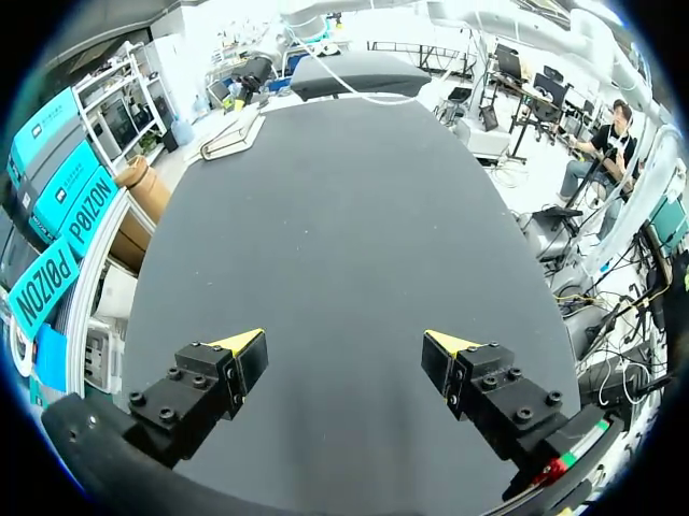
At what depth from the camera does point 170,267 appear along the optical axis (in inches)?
12.06

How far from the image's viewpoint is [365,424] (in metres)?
0.18

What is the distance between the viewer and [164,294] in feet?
0.92

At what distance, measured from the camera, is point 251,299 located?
267 millimetres

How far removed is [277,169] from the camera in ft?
1.34

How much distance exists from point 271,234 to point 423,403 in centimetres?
29.3

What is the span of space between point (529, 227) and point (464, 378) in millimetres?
1173

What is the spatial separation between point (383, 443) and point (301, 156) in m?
0.48

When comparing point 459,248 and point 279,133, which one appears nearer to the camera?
point 459,248

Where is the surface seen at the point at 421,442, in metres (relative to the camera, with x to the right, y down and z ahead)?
(0.079, 0.191, 0.164)

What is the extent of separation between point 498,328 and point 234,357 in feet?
0.91

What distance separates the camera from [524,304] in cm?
22.9

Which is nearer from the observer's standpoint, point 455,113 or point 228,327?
point 228,327

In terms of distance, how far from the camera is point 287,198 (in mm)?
358

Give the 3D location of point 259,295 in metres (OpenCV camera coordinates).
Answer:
(-0.106, 0.049, 0.270)

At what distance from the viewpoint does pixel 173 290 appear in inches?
11.07

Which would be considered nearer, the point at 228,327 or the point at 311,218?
the point at 228,327
